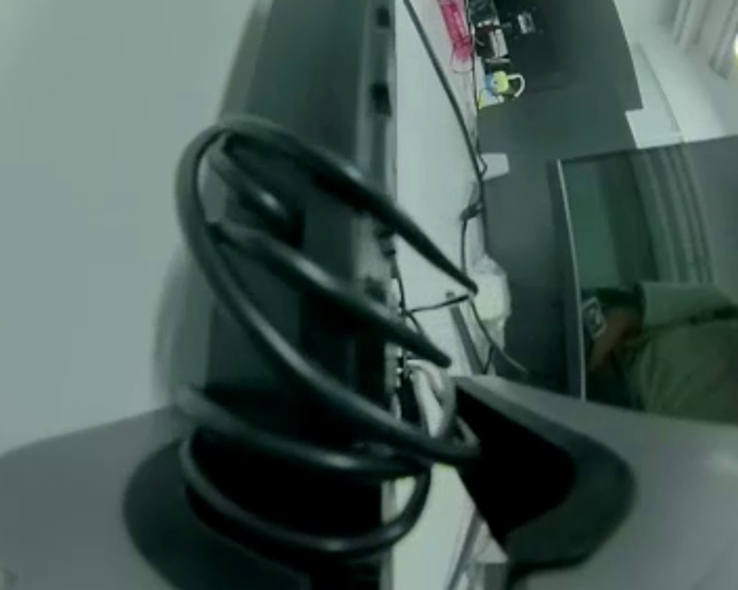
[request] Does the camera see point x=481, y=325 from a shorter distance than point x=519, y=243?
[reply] Yep
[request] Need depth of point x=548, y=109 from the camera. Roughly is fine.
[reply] 404 millimeters
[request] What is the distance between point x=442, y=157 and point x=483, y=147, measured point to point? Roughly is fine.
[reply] 201 millimeters
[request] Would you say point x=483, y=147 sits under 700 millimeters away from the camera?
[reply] Yep
